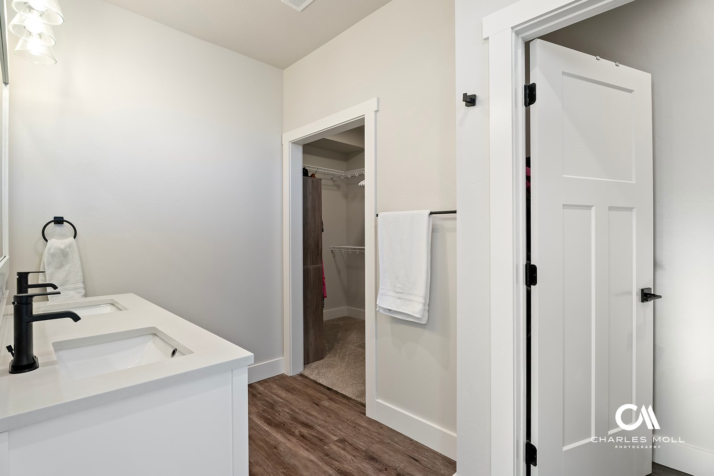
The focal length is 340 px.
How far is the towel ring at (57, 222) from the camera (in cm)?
195.4
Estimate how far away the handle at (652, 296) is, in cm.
165.1
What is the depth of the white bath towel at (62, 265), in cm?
194.7
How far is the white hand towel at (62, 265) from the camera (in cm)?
194.7
